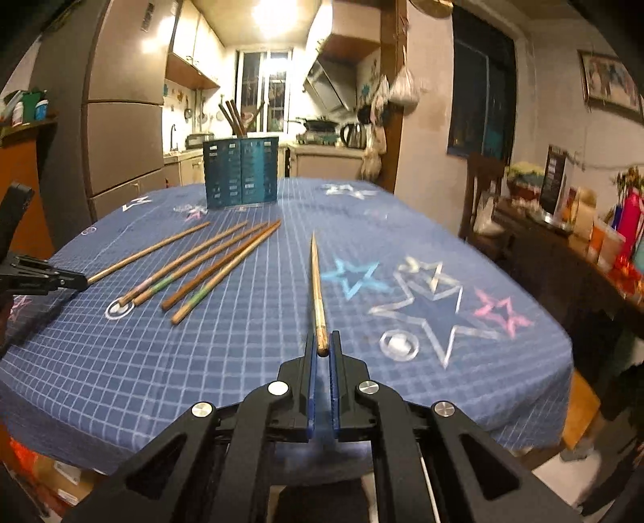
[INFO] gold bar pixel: not in view
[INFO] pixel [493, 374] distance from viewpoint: 140 mm
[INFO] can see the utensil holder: YES
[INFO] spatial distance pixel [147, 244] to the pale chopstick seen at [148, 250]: 33 mm
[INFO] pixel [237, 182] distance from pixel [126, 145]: 747 mm
